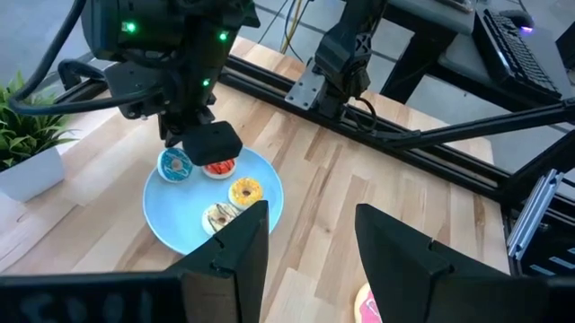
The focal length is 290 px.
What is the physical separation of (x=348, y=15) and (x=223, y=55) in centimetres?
23.3

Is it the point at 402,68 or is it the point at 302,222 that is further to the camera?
the point at 402,68

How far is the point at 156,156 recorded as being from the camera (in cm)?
43.6

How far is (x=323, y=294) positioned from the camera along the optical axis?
1.185 feet

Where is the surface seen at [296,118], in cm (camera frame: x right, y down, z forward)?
(1.1, -8.7, 55.5)

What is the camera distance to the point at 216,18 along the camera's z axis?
0.25 m

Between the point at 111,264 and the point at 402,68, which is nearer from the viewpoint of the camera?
the point at 111,264

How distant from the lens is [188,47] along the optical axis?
26.8cm

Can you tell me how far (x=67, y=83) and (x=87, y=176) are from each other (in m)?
0.20

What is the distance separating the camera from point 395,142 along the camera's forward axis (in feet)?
1.74

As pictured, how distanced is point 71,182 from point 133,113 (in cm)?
18.7

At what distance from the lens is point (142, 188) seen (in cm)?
40.0

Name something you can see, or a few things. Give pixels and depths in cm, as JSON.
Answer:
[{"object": "blue plate", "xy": [270, 192], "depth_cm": 42.8}]

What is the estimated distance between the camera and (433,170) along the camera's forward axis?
538 millimetres

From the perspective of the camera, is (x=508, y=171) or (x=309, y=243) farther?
(x=508, y=171)

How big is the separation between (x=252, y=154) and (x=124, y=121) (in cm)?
21.5

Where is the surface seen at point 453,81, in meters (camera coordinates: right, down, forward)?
(0.424, -0.217, 0.750)

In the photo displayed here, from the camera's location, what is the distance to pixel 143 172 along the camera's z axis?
0.42 meters
